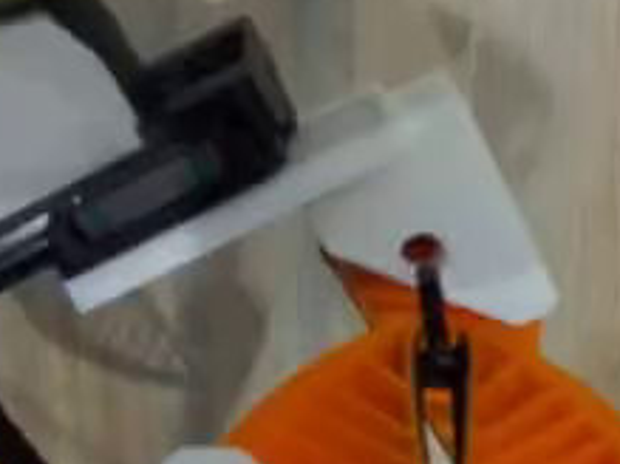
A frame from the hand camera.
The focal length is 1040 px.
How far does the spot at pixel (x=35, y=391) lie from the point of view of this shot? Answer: Approx. 17 inches
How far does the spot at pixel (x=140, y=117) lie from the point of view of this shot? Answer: Approx. 8 inches
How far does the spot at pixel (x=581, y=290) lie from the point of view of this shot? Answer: Approx. 16 inches
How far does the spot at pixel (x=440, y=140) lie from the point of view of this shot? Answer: Approx. 8 inches
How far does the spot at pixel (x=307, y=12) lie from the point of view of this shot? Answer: Approx. 15 inches
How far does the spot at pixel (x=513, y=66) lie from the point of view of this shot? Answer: Approx. 15 inches
